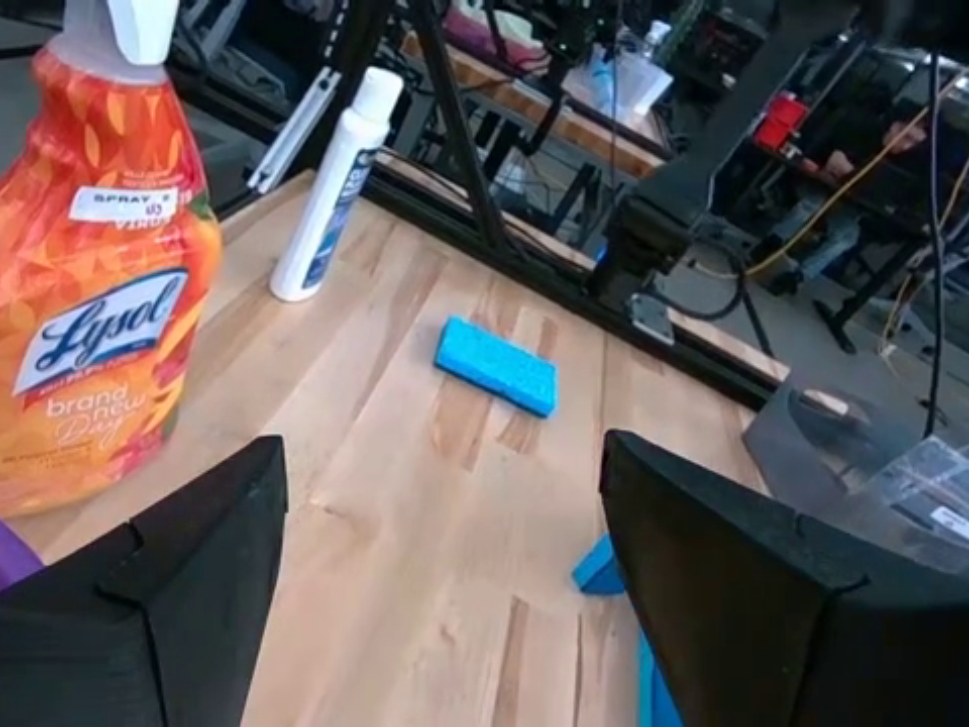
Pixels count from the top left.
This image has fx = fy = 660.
Query: If y grows downward from the top of the photo, does the white bottle near (x=364, y=120) have a bigger y than the blue sponge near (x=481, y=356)?
Result: no
Query: If pixels are streamed from the bottom row upward, does the orange spray bottle near (x=45, y=291) arrive before the white bottle near (x=364, y=120)?
Result: yes
Query: If the orange spray bottle near (x=45, y=291) were pushed directly away from the blue sponge, would it move to the left or right in the image?
Result: left
Query: Of the orange spray bottle near (x=45, y=291) and the white bottle near (x=364, y=120), how many sit further right in the photo than the white bottle near (x=364, y=120): none or one?
Result: none
Query: If the orange spray bottle near (x=45, y=291) and the white bottle near (x=364, y=120) swapped places, would the orange spray bottle near (x=45, y=291) end up closer to the camera than it is now?
Result: no
